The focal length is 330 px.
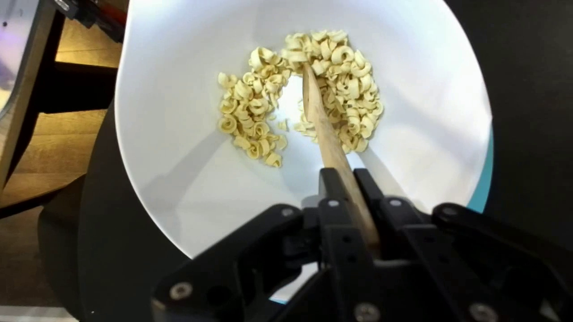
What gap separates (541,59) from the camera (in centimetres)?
36.4

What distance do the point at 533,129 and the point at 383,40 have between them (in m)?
0.224

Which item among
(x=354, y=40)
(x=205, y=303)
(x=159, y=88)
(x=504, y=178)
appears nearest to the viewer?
(x=205, y=303)

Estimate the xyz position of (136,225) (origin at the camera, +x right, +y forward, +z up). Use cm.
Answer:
(-21.6, 46.7, -9.0)

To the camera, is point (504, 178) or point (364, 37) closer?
point (364, 37)

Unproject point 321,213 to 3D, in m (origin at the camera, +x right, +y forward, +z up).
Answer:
(0.012, 0.122, -0.019)

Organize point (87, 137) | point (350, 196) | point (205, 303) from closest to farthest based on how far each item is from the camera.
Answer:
point (205, 303) < point (350, 196) < point (87, 137)

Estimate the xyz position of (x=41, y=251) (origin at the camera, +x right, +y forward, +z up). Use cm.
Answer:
(-66.1, 87.9, -24.1)

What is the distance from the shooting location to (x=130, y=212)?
464 millimetres

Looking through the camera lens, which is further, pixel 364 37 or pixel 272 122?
pixel 272 122

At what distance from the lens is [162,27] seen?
0.268 metres

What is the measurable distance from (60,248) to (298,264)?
3.115 feet

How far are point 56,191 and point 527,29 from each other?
3.558 feet

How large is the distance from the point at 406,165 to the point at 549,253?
22.8 cm

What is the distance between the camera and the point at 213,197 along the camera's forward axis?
335mm

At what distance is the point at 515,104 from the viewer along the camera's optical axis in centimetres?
37.7

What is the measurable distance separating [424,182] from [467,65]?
0.341 feet

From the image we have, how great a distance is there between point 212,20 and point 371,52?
0.157 meters

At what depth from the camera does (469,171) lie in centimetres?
24.9

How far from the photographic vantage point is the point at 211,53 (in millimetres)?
328

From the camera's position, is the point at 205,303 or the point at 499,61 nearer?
the point at 205,303

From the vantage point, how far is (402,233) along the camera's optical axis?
0.339ft

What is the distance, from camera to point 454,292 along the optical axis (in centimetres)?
7.5
